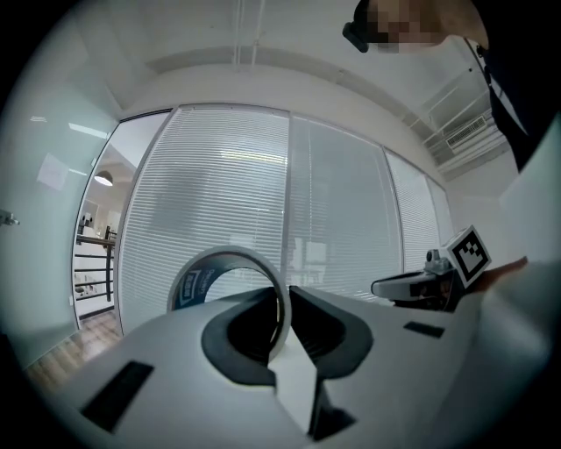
Quick one: depth of the spot at (273, 181)?
1. 26.8 inches 2. 7.4 inches 3. 17.5 inches 4. 11.4 inches
Answer:
1
what depth is the spot at (337, 266) at
1. 12.2 inches 2. 26.7 inches
Answer:
2
Guess how far the spot at (174, 170) is from the lens.
1. 14.0 inches 2. 5.7 inches 3. 21.9 inches 4. 8.9 inches
Answer:
3
21 inches: is the spot at (344, 271) farther than that from the camera?
1. No 2. Yes
Answer:
2
